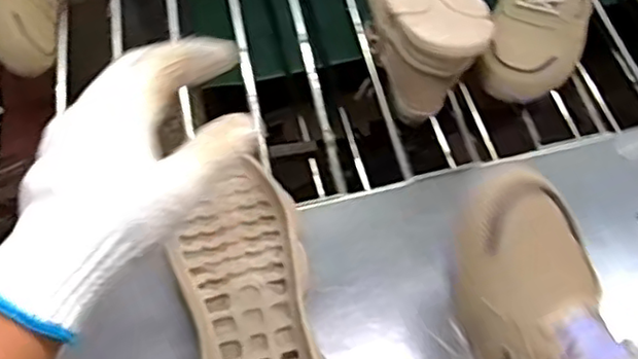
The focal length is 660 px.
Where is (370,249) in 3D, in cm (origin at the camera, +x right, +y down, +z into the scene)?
(4.7, 6.2, 59.1)

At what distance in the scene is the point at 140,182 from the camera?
0.349 m

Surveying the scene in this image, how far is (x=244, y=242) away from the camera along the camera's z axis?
23.57 inches

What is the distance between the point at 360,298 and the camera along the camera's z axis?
58.3cm

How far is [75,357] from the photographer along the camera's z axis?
104.9 centimetres

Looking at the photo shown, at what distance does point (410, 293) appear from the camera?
1.894 ft

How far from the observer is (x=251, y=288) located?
1.861ft

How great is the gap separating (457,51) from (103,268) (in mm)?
388

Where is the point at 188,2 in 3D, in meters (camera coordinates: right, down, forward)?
(-0.223, -0.306, 1.143)

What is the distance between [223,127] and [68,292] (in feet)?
0.383

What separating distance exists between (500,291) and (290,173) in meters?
0.917

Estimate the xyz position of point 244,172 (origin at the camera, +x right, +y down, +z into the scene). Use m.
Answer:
(-0.067, -0.007, 0.609)

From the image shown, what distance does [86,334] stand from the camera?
3.470 ft

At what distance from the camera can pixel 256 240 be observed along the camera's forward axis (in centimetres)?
59.8

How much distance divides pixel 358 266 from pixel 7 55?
45.9 centimetres

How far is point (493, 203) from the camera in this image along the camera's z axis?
0.401m
